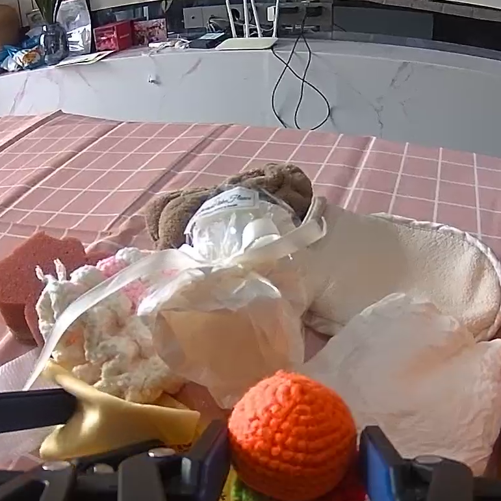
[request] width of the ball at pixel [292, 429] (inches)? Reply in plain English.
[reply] The span of the ball at pixel [292, 429] from edge to edge is 1.4 inches.
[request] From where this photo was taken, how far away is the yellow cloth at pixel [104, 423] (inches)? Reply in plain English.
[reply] Along the camera's viewing axis, the yellow cloth at pixel [104, 423] is 7.5 inches out.
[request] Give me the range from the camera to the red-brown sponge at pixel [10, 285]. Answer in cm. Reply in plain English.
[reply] The distance from the camera to the red-brown sponge at pixel [10, 285] is 27.7 centimetres.
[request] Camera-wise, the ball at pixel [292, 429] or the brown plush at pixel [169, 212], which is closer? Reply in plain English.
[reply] In the depth comparison of the ball at pixel [292, 429] and the brown plush at pixel [169, 212], the closer one is the ball.
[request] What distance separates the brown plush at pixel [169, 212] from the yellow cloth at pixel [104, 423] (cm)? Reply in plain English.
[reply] The distance separating the brown plush at pixel [169, 212] and the yellow cloth at pixel [104, 423] is roughly 15.4 centimetres.
